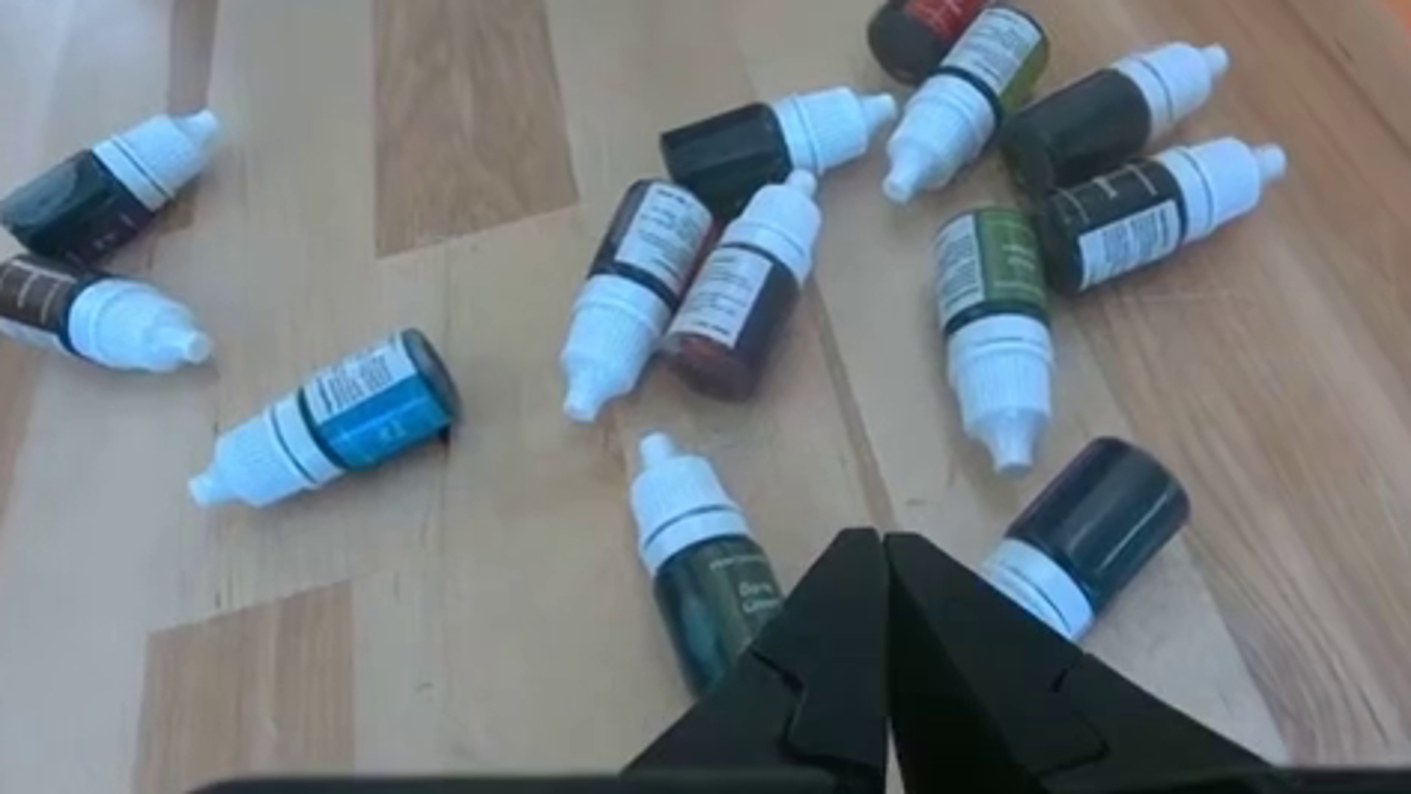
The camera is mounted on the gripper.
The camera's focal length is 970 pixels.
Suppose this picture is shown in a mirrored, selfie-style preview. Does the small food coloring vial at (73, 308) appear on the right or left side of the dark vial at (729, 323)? Right
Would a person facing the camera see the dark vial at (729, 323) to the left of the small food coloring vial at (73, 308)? Yes
